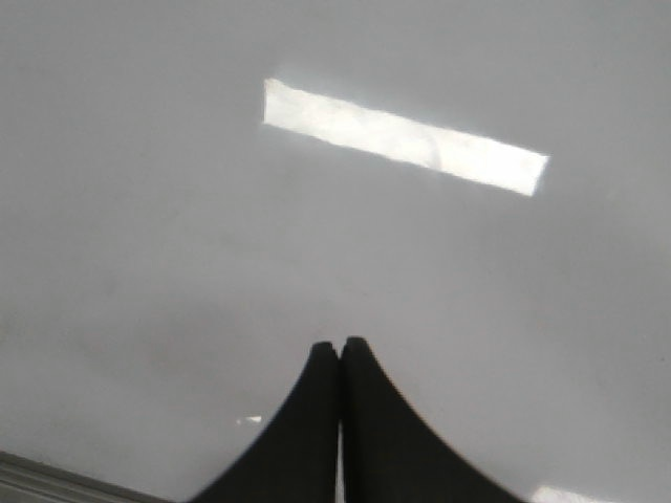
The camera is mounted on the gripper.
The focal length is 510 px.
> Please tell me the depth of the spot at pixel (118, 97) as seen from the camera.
20.6 cm
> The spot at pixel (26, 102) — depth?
20.3 cm
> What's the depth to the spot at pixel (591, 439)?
19.4 cm
